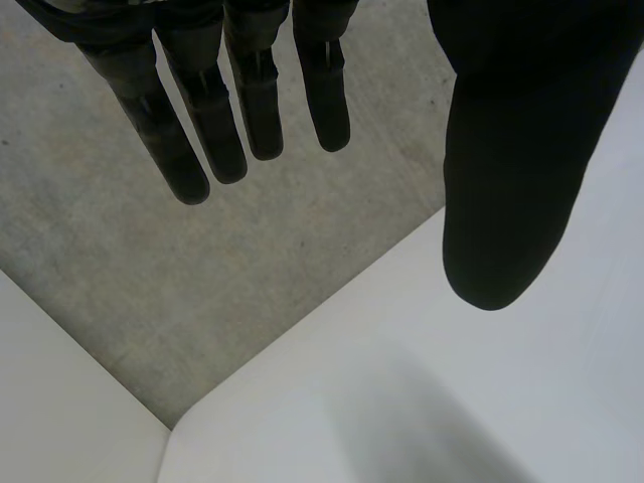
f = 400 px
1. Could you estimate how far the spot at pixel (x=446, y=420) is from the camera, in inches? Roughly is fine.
12 inches
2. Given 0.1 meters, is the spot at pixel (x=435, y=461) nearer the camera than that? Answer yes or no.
no
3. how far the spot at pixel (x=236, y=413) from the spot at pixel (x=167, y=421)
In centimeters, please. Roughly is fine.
19 centimeters
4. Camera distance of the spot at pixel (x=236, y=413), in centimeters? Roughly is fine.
54 centimeters
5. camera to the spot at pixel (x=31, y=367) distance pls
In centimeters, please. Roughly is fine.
48 centimeters
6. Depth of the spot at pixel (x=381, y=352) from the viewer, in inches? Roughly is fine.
17 inches
